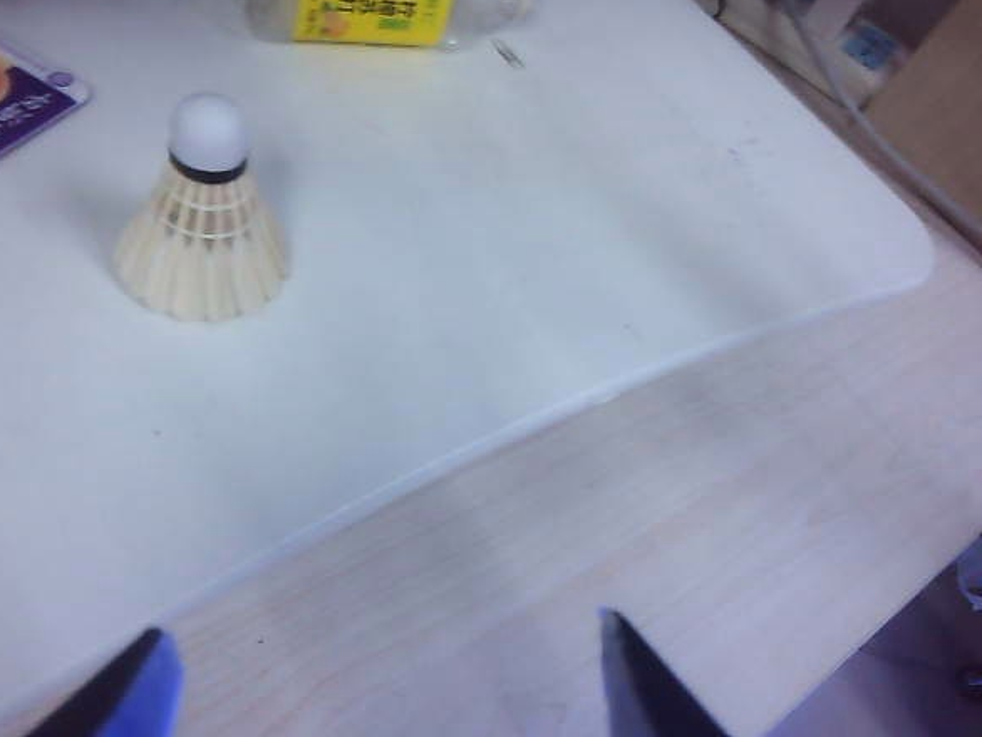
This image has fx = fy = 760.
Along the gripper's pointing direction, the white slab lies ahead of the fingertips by 28.9 cm.
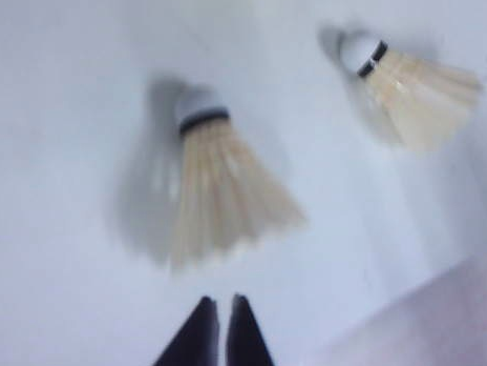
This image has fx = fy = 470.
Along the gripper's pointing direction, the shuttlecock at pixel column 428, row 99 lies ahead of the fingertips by 19.6 cm.
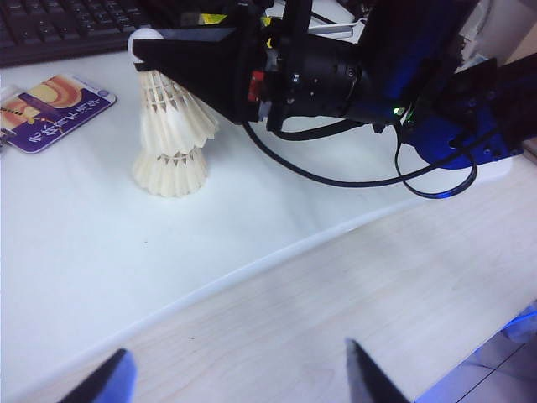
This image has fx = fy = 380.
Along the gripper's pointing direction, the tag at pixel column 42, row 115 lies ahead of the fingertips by 29.0 cm.
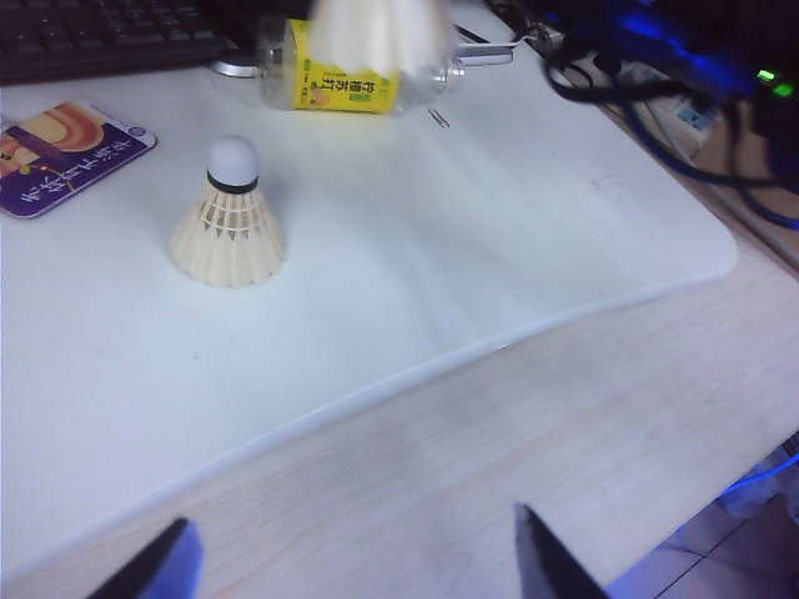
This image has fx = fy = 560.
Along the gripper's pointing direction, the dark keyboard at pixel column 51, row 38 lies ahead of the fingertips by 37.1 cm.
